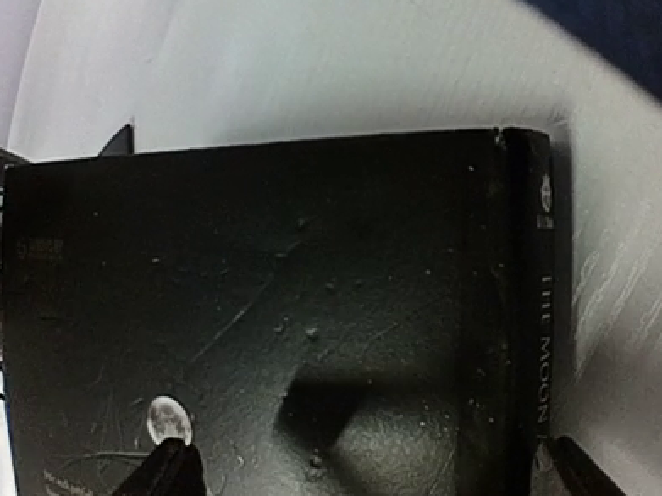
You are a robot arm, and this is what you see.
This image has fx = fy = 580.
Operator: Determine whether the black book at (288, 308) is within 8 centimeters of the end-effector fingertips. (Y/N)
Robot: Y
